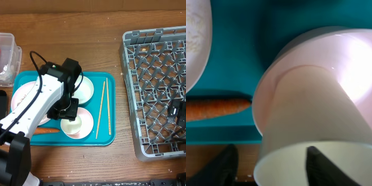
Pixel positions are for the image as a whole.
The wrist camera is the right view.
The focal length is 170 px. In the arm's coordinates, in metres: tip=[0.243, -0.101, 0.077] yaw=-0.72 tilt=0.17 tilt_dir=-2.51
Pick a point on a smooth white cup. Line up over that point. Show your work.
Smooth white cup: at (313, 119)
Spot straight below the gripper: (273, 109)
Gap right in the image ~ 0.021 m
Gap up in the image ~ 0.023 m (measured parallel to the ground, though from here the point appears below the landing spot)
Image right, in the arm's axes = (cos(yaw), sin(yaw)) = (cos(-0.72), sin(-0.72)) = (0.752, -0.659)
Image up, in the arm's axes = (-sin(yaw), cos(yaw)) = (0.659, 0.752)
Move = gap right * image right + gap up * image up = 0.021 * (0.752, -0.659) + 0.023 * (0.659, 0.752) = (0.031, 0.003) m
Target = tip + move = (0.243, -0.101) + (0.031, 0.003) = (0.274, -0.098) m
Length of the move = sqrt(0.031**2 + 0.003**2) = 0.031 m
Already lined up (within 0.02 m)? 0.031 >= 0.02, so no
